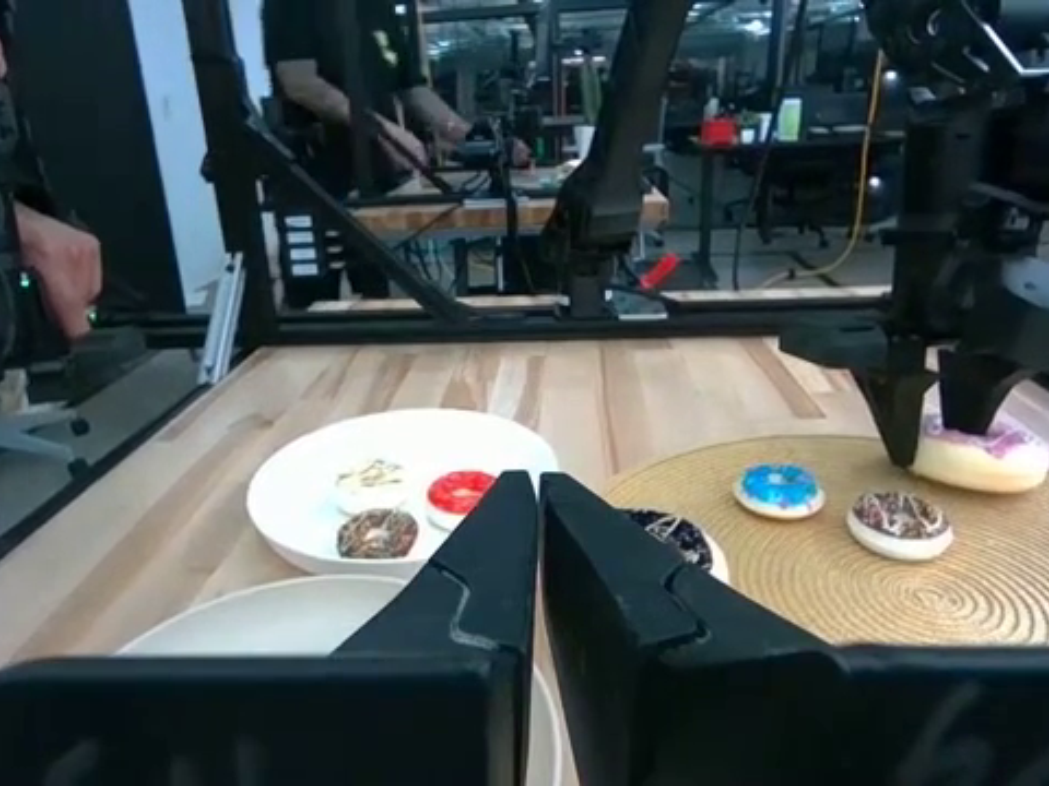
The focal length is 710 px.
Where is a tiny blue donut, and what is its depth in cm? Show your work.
Location: (776, 490)
Endpoints: (737, 491), (820, 491)
Size in the image = 820 − 737 = 83 px
Physical size ≈ 4.7 cm
Distance = focal length × physical size ÷ size in the image = 710 × 4.7 ÷ 83 = 40.2 cm
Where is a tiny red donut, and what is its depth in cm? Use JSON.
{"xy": [462, 487], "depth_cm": 43.5}
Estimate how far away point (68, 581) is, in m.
0.401
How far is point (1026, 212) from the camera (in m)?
0.355
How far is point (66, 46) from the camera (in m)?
2.857
